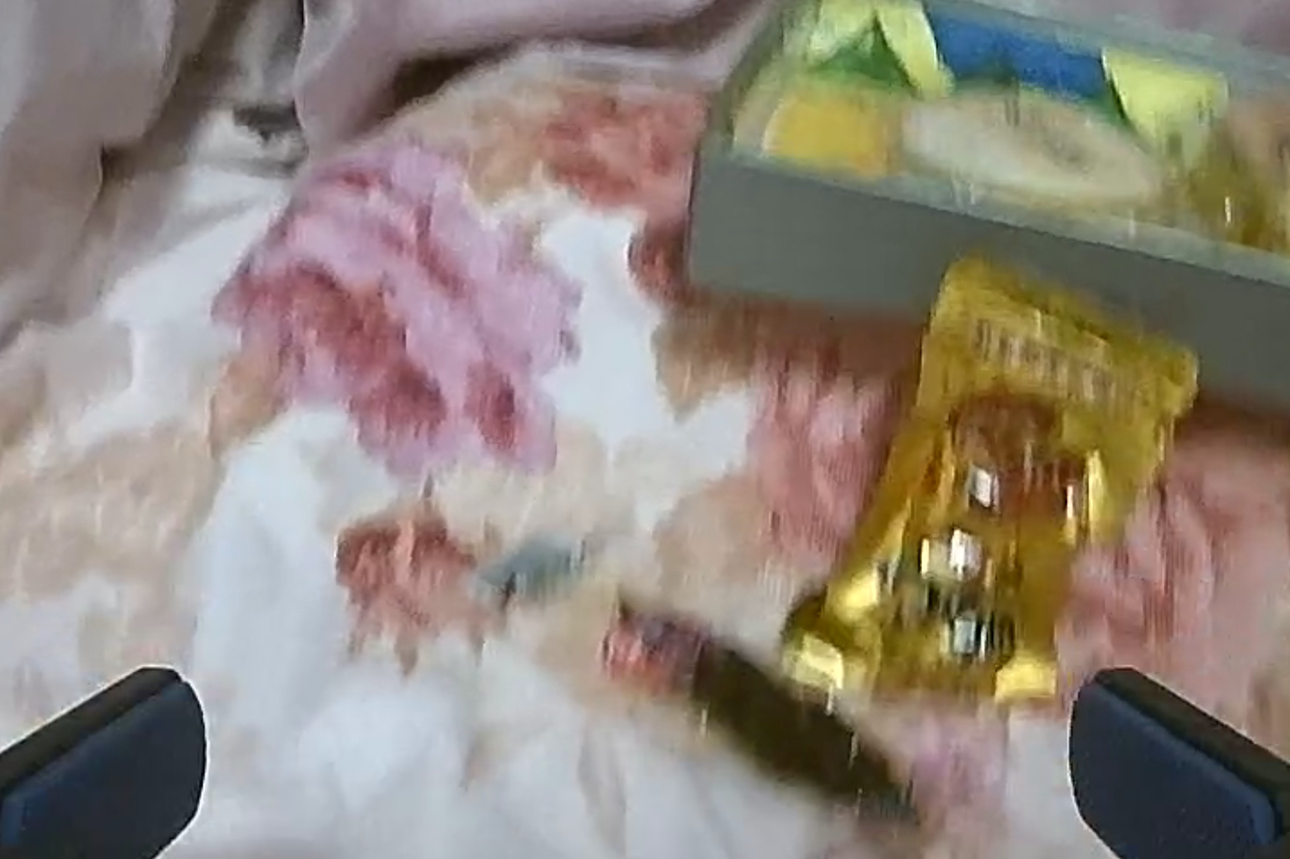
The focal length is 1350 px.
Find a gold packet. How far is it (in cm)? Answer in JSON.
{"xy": [1046, 405], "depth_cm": 28.9}
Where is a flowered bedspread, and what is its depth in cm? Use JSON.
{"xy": [356, 446], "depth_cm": 32.9}
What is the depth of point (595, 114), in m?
0.410
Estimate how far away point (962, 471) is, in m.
0.291
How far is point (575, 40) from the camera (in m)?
0.505
